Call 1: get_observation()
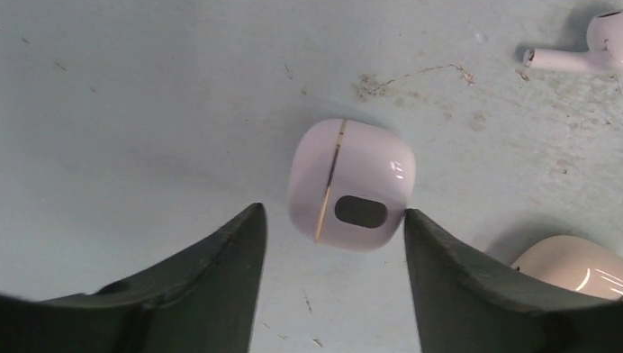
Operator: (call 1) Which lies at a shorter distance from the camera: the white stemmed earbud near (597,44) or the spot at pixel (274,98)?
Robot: the white stemmed earbud near (597,44)
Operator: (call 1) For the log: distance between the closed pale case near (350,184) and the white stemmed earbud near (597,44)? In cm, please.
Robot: 8.5cm
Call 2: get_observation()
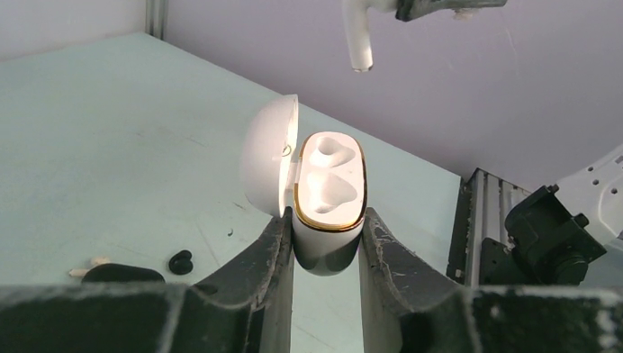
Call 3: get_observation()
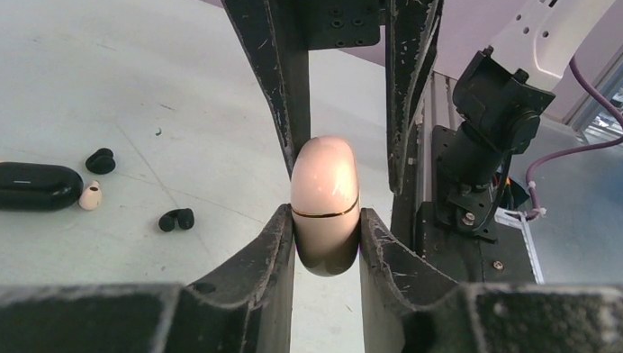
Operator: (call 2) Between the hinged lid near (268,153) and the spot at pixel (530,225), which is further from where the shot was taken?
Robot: the spot at pixel (530,225)
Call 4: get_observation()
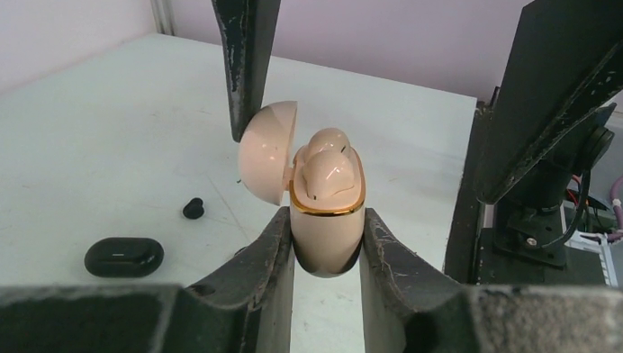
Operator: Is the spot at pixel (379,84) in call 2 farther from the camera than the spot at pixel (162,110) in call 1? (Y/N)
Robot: Y
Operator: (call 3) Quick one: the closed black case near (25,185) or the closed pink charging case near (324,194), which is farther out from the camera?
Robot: the closed black case
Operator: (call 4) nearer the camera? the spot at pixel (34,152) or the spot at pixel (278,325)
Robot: the spot at pixel (278,325)
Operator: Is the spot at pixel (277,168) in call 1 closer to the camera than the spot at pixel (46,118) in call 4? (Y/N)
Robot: Y
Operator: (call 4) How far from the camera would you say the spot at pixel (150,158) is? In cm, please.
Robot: 51.0cm
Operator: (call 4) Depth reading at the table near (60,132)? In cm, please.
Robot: 55.2cm
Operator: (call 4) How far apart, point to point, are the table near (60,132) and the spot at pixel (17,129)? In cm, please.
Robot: 6.2cm
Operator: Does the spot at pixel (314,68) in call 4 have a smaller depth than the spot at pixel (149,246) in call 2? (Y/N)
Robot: N
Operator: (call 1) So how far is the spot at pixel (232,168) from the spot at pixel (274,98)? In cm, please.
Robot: 4.0cm
